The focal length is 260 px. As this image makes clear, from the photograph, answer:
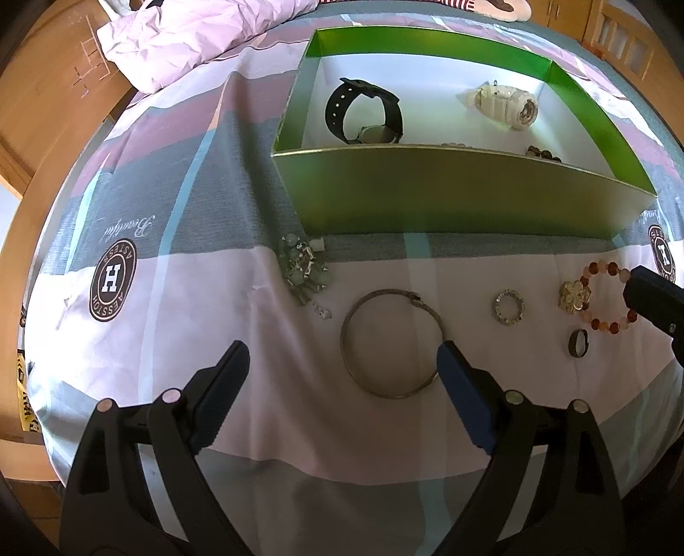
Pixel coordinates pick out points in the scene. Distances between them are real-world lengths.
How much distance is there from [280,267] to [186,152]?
0.635 ft

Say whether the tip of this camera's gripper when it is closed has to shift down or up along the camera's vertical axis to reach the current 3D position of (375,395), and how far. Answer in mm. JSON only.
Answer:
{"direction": "down", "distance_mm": 30}

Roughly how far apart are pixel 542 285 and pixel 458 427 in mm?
105

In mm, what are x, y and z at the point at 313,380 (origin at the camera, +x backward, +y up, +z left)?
(-131, -58, 15)

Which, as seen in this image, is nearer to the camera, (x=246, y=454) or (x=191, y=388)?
(x=191, y=388)

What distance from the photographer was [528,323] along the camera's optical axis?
5.16 inches

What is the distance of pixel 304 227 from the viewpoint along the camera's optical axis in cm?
15.6

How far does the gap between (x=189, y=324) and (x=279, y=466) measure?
0.106 meters

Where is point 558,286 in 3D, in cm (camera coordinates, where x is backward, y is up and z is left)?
(-13.6, -1.0, -14.9)

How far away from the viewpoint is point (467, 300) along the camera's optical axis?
0.141 metres

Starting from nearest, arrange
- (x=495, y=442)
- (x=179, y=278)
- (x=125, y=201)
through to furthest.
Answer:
(x=495, y=442), (x=179, y=278), (x=125, y=201)

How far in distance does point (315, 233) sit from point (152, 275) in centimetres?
13.7

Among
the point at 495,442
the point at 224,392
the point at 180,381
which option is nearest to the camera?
the point at 495,442

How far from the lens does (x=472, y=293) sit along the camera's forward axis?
143 mm

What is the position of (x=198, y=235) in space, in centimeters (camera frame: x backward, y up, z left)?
(-17.8, 2.9, 11.0)

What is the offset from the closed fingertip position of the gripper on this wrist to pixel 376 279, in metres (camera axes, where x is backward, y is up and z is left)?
(-0.021, 0.031, -0.020)

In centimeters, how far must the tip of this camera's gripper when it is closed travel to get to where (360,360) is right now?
1.7

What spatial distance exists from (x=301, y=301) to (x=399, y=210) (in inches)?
2.96

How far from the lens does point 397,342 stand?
0.451 ft

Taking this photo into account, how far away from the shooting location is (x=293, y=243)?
0.164 m

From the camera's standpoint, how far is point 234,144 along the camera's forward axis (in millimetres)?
200

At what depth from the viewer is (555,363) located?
0.389ft

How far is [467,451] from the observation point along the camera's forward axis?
0.358ft

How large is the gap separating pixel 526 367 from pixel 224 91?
40.3 centimetres

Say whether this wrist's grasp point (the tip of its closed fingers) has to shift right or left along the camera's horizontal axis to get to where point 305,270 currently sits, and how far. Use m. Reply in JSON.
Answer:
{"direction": "left", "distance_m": 0.021}

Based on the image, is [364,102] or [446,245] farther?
[364,102]
